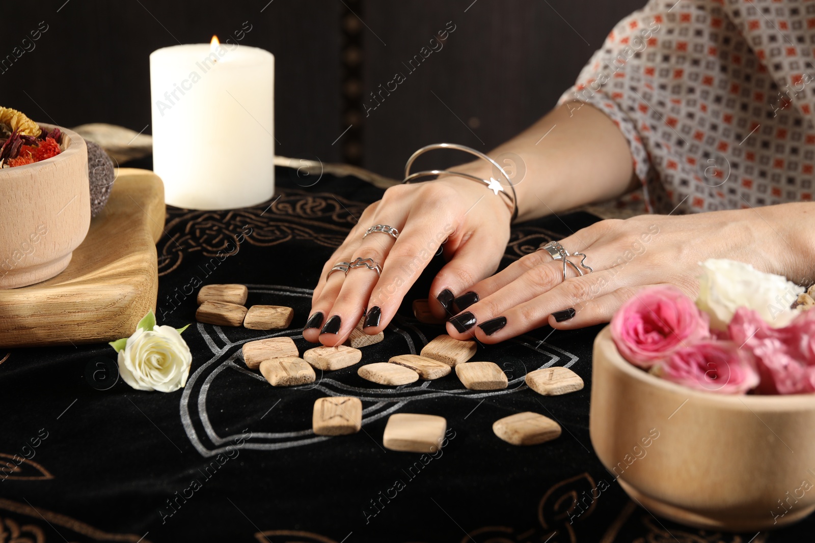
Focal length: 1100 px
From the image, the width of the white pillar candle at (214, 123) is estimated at 70 mm.
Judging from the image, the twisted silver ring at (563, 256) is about 29 mm long.
